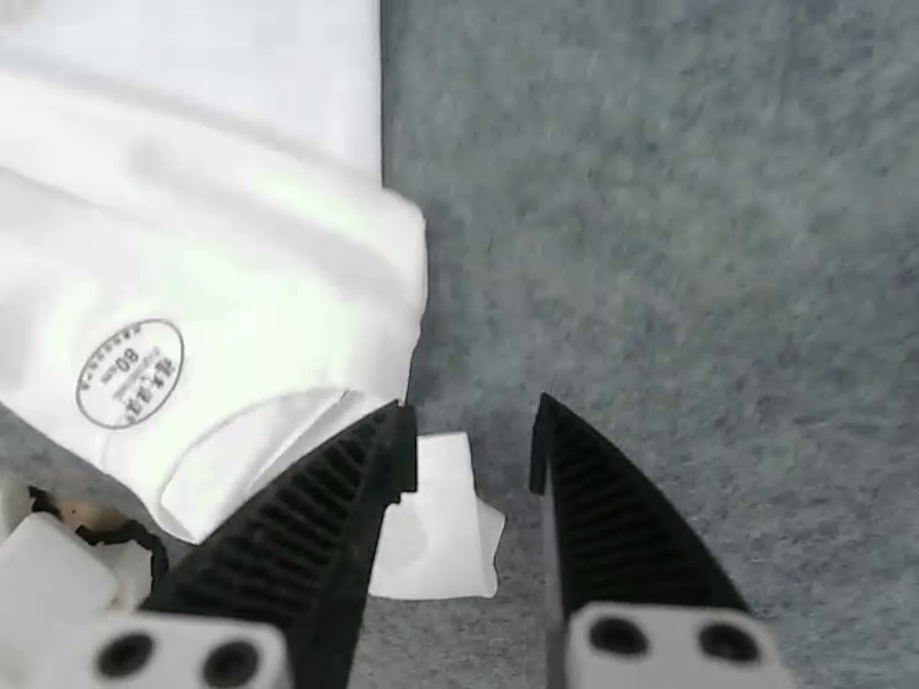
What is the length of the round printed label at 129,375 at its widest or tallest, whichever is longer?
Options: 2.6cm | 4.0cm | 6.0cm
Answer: 4.0cm
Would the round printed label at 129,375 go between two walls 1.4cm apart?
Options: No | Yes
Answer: No
